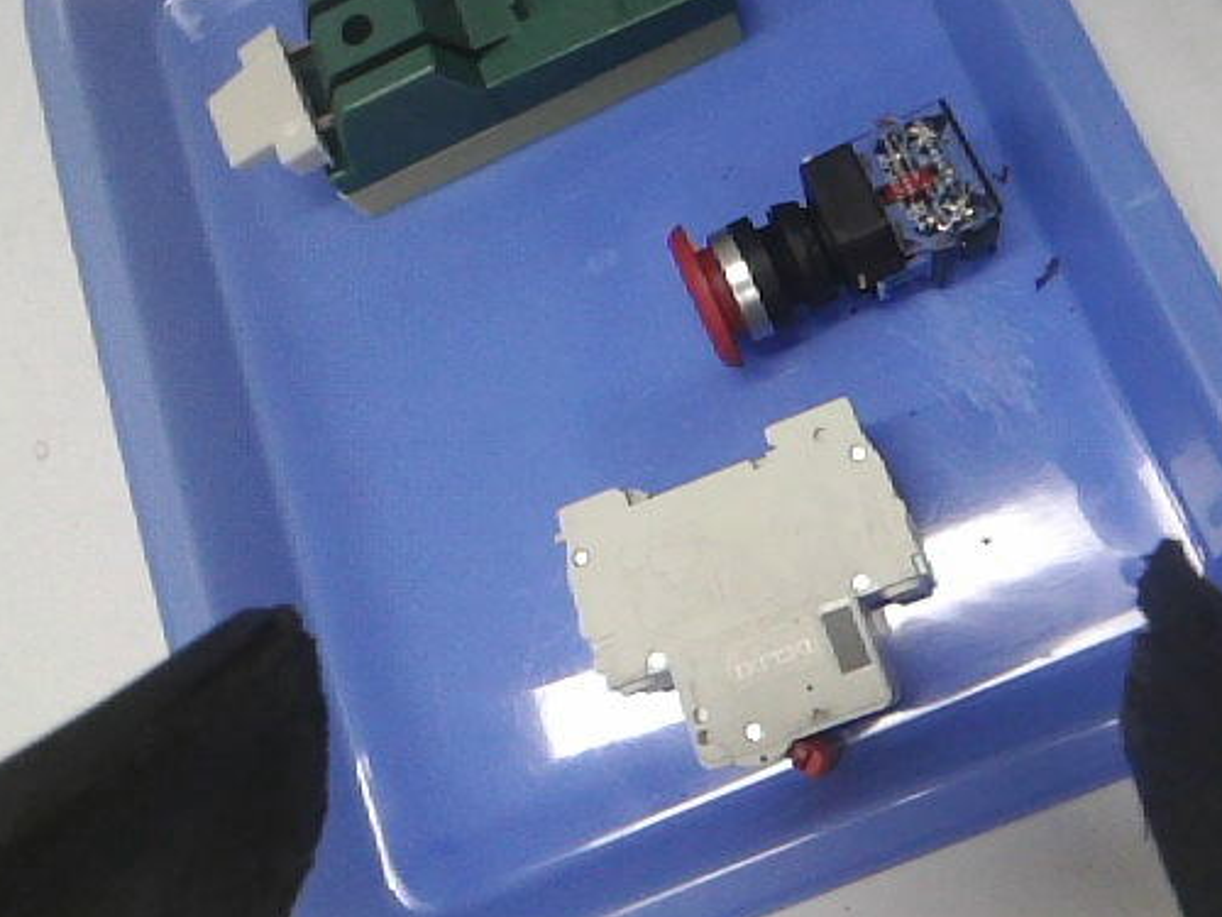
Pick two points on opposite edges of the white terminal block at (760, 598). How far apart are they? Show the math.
Physical span ≈ 7.8 cm
Edges: (594, 665), (921, 535)
Apparent span = √((921 − 594)² + (665 − 535)²) = 352 px
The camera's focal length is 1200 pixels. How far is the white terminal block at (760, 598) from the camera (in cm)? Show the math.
Depth = focal length × physical span ÷ apparent span = 1200 × 7.8 ÷ 352 = 26.6 cm
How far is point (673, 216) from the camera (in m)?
0.32
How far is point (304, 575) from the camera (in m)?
0.32
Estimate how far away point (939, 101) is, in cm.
28.6
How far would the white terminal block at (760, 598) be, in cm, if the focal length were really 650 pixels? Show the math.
Depth = focal length × physical span ÷ apparent span = 650 × 7.8 ÷ 352 = 14.4 cm
